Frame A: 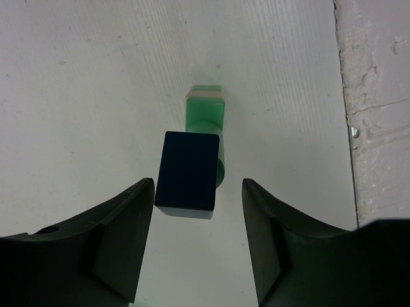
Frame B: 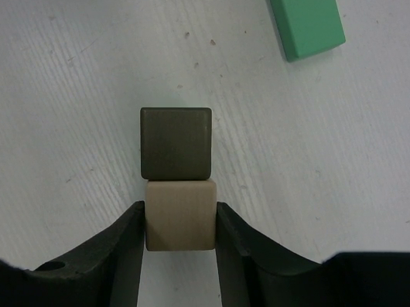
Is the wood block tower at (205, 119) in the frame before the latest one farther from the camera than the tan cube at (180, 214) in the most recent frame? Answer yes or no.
Yes
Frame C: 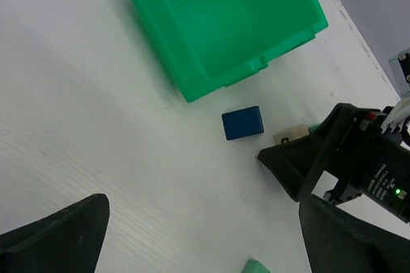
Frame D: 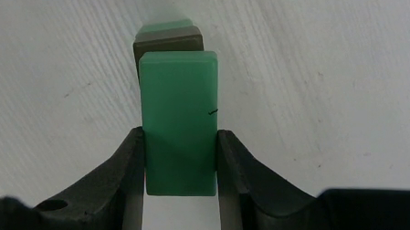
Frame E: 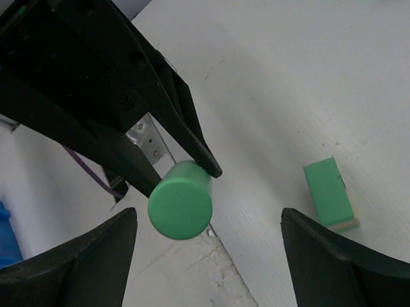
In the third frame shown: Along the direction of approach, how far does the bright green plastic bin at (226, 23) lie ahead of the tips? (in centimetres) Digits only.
27.9
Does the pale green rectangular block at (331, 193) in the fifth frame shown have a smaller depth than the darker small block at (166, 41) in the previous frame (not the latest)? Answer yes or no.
No
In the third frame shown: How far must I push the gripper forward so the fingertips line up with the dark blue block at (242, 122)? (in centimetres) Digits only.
18.1
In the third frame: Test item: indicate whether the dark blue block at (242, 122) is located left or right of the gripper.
right
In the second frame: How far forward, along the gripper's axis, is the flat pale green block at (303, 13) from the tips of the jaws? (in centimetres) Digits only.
8.7
